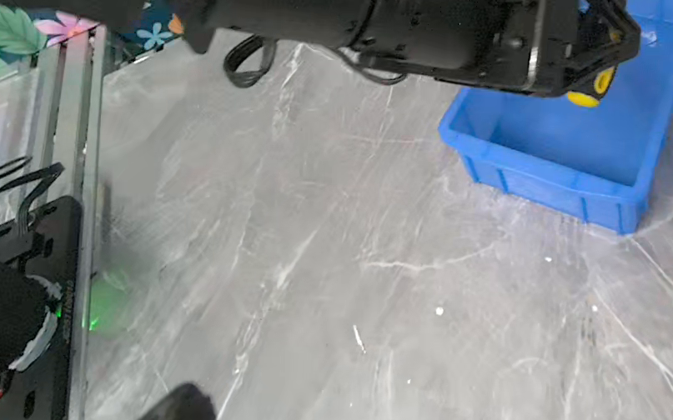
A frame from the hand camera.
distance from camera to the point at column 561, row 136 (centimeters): 37.5
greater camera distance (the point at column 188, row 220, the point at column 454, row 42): point at column 188, row 220
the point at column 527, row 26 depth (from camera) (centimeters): 19.9
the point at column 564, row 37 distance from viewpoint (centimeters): 20.0
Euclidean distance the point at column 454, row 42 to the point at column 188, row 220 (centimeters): 31.5
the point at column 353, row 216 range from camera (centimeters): 41.9
